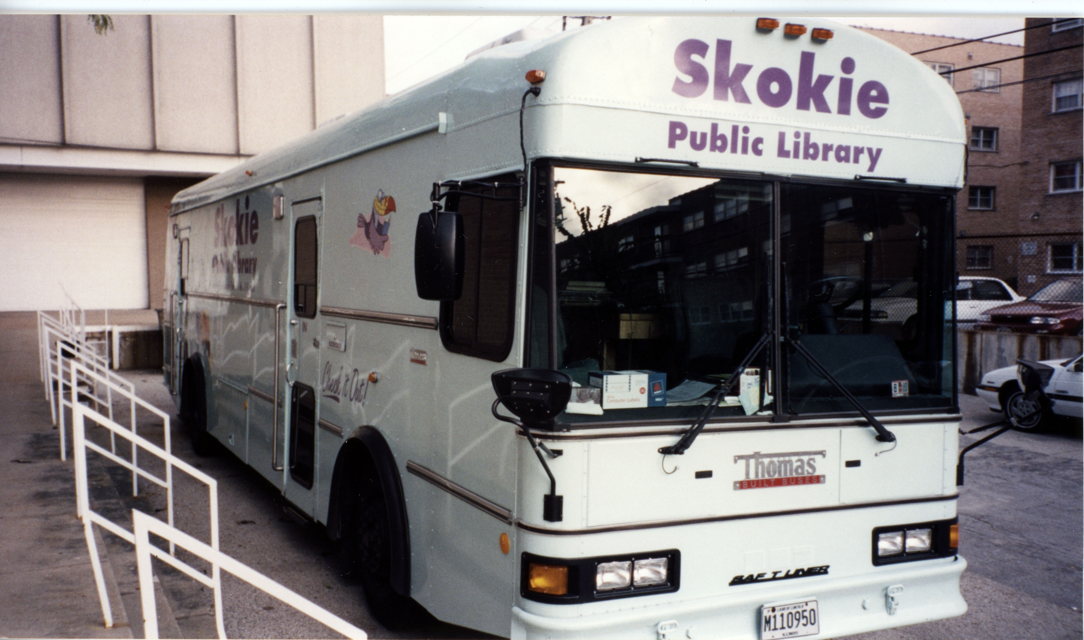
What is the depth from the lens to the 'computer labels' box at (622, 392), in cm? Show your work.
Edge pixels: (589, 383), (666, 382)
Actual size across the line of sight ≈ 28.8 cm
Size in the image = sqrt((666 - 589)^2 + (383 - 382)^2) = 77 px
Focal length ≈ 890 px
Distance = focal length * actual size / size in the image = 890 * 28.8 / 77 = 332.9 cm
